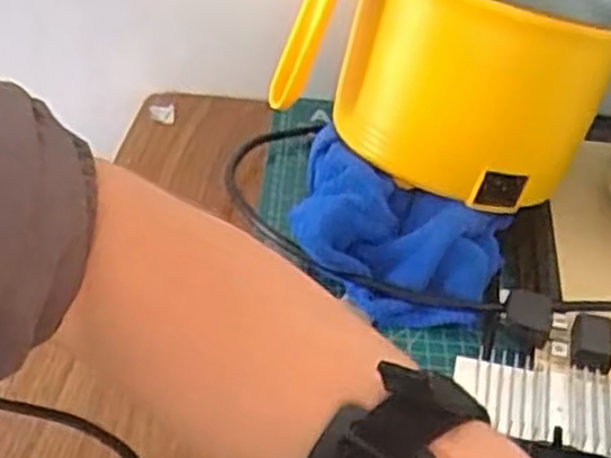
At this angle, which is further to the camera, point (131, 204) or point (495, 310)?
point (495, 310)

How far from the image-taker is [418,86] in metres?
0.48

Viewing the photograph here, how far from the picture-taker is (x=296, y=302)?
0.29 meters

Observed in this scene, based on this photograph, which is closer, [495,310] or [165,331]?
[165,331]

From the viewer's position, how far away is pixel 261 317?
0.29 metres

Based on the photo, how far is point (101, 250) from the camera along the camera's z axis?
30.8cm

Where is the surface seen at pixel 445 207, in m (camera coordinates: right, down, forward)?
(0.081, -0.012, 0.500)

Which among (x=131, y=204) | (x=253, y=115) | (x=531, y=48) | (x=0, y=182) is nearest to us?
(x=0, y=182)

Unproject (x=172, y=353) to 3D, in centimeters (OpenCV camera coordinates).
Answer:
(-4.6, 4.3, 29.5)

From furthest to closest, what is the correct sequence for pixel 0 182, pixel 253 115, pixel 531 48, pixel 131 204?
pixel 253 115 > pixel 531 48 > pixel 131 204 > pixel 0 182

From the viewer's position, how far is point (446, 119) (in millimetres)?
480

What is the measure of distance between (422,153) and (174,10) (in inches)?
11.25

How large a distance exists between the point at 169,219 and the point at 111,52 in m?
0.46

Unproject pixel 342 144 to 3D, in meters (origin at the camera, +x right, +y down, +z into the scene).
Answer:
(0.023, -0.052, 0.537)

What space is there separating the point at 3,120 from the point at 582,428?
286mm

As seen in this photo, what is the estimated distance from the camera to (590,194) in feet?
1.96

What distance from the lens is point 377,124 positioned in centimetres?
51.1

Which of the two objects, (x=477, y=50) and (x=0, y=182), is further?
(x=477, y=50)

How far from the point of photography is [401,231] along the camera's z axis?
1.628ft

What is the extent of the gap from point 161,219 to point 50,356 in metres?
0.17

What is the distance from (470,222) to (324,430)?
0.26 metres

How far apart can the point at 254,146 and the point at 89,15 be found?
21.7 centimetres

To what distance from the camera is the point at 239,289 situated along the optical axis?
0.969ft
